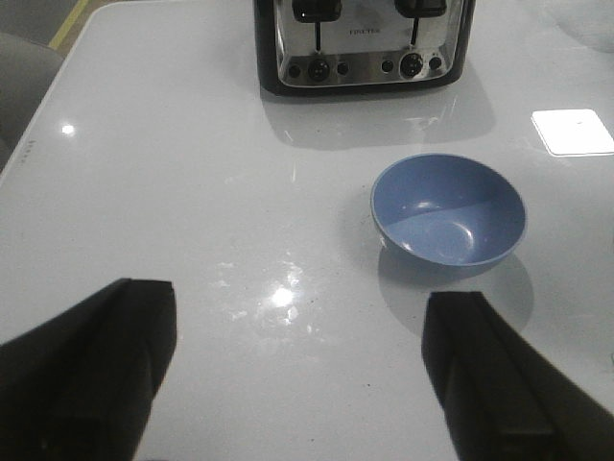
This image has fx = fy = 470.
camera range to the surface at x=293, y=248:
462 mm
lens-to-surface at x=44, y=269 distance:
457 mm
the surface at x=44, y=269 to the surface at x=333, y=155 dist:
323 mm
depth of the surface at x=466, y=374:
84 mm
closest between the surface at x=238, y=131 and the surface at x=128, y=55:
the surface at x=238, y=131
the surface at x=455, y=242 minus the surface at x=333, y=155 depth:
-95 mm
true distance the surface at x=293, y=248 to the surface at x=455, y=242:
157 mm
